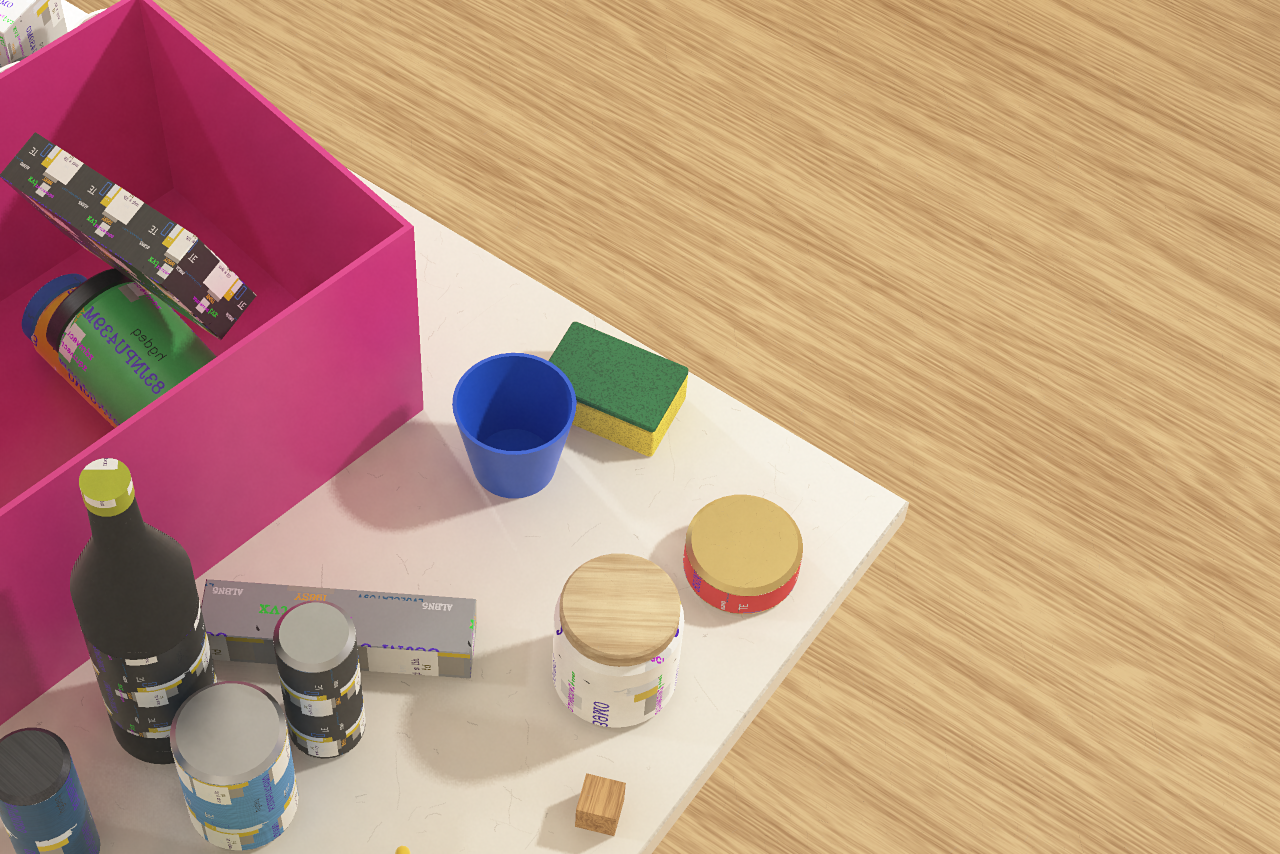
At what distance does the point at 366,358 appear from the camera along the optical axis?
1.645 m

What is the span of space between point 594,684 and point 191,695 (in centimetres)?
26.7

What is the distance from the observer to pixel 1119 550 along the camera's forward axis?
8.269 ft

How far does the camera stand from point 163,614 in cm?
143.5

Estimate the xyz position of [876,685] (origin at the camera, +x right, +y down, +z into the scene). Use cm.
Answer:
(24.6, 26.9, 241.4)

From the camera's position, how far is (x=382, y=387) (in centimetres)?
169.0

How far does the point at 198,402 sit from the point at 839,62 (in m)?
1.550

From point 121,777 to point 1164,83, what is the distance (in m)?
1.801

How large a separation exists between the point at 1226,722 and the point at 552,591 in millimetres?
1012

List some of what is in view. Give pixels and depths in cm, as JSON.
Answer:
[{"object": "bottle", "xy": [137, 615], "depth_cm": 142.6}]

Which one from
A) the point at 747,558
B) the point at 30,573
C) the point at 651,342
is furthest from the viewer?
the point at 651,342

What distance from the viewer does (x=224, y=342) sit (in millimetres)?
1782

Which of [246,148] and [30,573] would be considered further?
[246,148]

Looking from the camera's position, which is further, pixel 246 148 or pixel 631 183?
pixel 631 183

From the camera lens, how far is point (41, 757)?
1.438 m

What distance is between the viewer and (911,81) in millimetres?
2892

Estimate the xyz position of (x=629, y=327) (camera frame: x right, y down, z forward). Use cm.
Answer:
(-1.2, -11.4, 265.8)

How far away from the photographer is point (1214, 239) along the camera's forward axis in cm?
277.2
